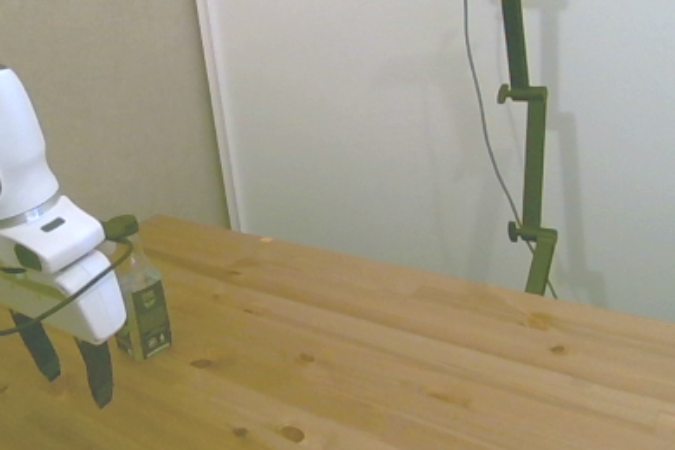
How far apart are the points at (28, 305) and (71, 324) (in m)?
0.07
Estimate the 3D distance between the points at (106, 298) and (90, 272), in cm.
2.8
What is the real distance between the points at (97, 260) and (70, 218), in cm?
4.6
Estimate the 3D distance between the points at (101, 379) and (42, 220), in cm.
17.5
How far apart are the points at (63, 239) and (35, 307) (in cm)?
10.9
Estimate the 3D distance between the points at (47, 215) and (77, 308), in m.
0.09
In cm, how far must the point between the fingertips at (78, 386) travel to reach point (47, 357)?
4.8
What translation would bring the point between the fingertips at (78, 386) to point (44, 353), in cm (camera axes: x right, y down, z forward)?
-4.0, -3.0, 1.2
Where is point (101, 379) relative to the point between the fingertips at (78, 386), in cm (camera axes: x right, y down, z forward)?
3.4, -2.3, -4.3
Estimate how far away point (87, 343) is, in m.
0.63
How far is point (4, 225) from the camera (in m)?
0.59
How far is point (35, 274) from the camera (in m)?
0.60
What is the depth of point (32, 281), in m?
0.64
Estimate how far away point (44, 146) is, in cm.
61.0
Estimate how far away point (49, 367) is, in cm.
71.8
